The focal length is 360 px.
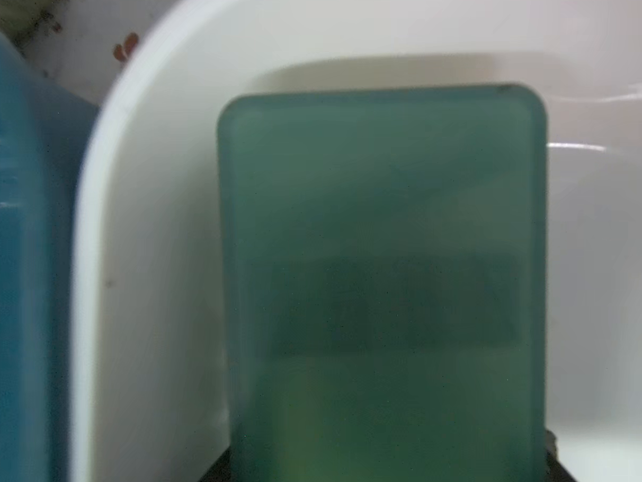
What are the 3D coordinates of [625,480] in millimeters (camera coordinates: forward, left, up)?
(95, -98, -72)

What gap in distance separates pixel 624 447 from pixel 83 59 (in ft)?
0.792

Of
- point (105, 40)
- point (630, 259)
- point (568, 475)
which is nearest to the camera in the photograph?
point (568, 475)

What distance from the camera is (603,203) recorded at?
0.325ft

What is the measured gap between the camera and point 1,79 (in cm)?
8.0

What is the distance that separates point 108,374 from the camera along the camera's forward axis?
0.078 meters

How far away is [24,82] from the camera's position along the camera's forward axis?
8.0 centimetres

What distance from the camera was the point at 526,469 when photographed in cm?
6.4

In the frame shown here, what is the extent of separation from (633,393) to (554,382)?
0.081 ft

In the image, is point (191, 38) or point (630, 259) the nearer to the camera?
point (191, 38)

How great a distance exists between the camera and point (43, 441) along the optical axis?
0.075m

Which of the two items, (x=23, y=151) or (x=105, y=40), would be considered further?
(x=105, y=40)

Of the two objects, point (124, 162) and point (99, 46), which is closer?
point (124, 162)

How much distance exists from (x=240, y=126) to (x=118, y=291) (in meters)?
0.039

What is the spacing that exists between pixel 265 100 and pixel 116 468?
0.248ft

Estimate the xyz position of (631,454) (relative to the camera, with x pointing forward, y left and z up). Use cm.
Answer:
(9.5, -10.0, -6.4)

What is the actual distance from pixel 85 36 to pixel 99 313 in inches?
5.41

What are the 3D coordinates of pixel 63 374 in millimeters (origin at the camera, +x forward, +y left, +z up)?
(77, 48, -24)

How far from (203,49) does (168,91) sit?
0.41 inches

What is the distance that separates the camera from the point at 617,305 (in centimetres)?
9.8

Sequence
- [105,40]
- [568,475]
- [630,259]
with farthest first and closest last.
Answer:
[105,40], [630,259], [568,475]

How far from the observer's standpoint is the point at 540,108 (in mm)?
63

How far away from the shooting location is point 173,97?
79mm
